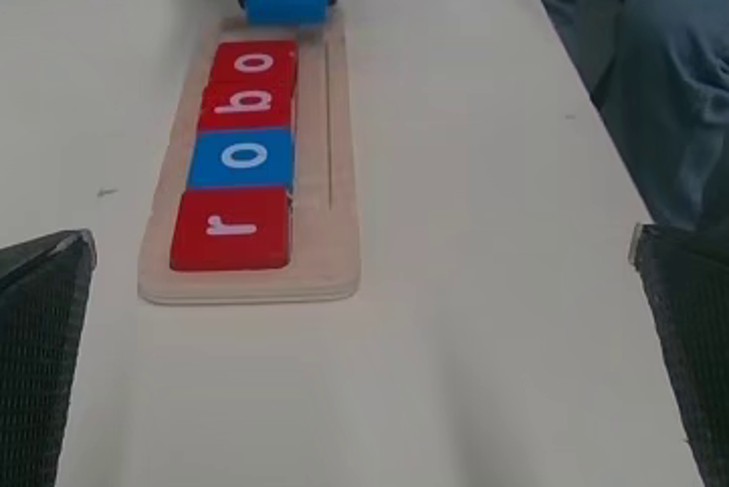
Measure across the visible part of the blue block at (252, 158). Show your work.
Actual size ≈ 3.2 cm
Edges: (192, 160), (291, 157)
Size in pixels = √((291 − 192)² + (160 − 157)²) = 99 px
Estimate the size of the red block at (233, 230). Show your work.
Actual size ≈ 3.3 cm
Edges: (176, 230), (289, 230)
Size in pixels = 289 − 176 = 113 px
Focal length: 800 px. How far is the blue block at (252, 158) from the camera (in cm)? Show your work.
Distance = focal length × actual size / size in pixels = 800 × 3.2 / 99 = 25.9 cm
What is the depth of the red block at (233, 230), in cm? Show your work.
Distance = focal length × actual size / size in pixels = 800 × 3.3 / 113 = 23.4 cm
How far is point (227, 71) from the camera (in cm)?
30.6
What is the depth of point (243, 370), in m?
0.199
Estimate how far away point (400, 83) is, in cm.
30.5
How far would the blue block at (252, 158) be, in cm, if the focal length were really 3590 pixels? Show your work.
Distance = focal length × actual size / size in pixels = 3590 × 3.2 / 99 = 116.0 cm
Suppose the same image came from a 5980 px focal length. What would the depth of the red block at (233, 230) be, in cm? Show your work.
Distance = focal length × actual size / size in pixels = 5980 × 3.3 / 113 = 174.6 cm
